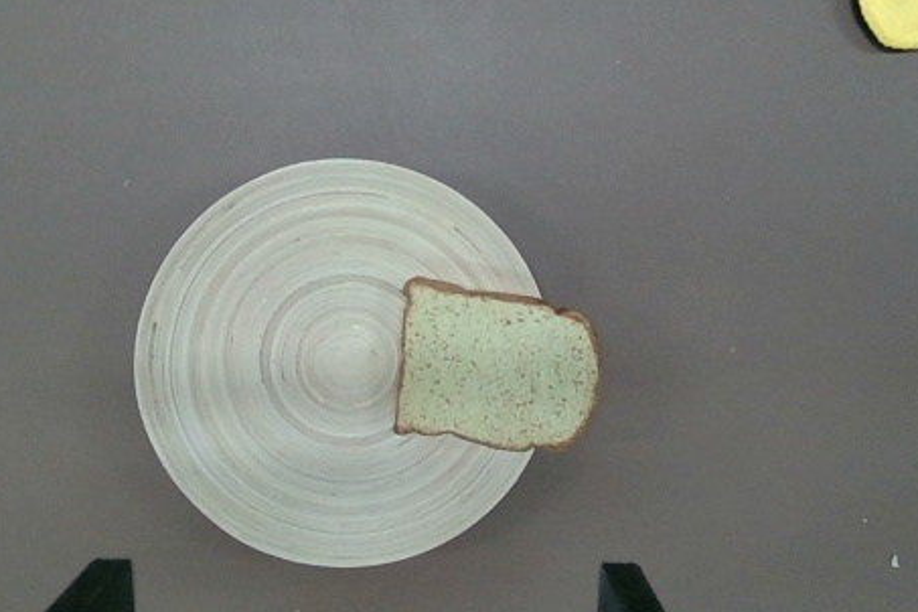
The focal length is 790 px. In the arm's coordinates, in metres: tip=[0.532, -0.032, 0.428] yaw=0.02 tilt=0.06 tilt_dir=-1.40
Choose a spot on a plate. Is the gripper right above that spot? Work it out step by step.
Plate: pixel (266, 343)
Where the gripper would land: (400, 281)
Gap right in the picture ≈ -0.100 m
Gap up in the picture ≈ -0.044 m
Picture right, in the arm's axes = (cos(yaw), sin(yaw)) = (cos(0.02), sin(0.02)) = (1.000, 0.020)
Picture up, in the arm's axes = (-sin(yaw), cos(yaw)) = (-0.020, 1.000)
Move = gap right × picture right + gap up × picture up = -0.100 × (1.000, 0.020) + (-0.044) × (-0.020, 1.000) = (-0.099, -0.046) m
New position = tip + move = (0.532, -0.032) + (-0.099, -0.046) = (0.433, -0.078) m
Distance to move = √((-0.099)² + (-0.046)²) = 0.109 m
Lined up (within 0.02 m)? 0.109 ≥ 0.02, so no
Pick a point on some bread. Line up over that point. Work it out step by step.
Bread: pixel (497, 367)
Where the gripper would land: (400, 281)
Gap right in the picture ≈ 0.067 m
Gap up in the picture ≈ -0.058 m
Picture right, in the arm's axes = (cos(yaw), sin(yaw)) = (cos(0.02), sin(0.02)) = (1.000, 0.020)
Picture up, in the arm's axes = (-sin(yaw), cos(yaw)) = (-0.020, 1.000)
Move = gap right × picture right + gap up × picture up = 0.067 × (1.000, 0.020) + (-0.058) × (-0.020, 1.000) = (0.068, -0.057) m
New position = tip + move = (0.532, -0.032) + (0.068, -0.057) = (0.600, -0.089) m
Distance to move = √(0.068² + (-0.057)²) = 0.089 m
Lined up already (within 0.02 m)? 0.089 ≥ 0.02, so no
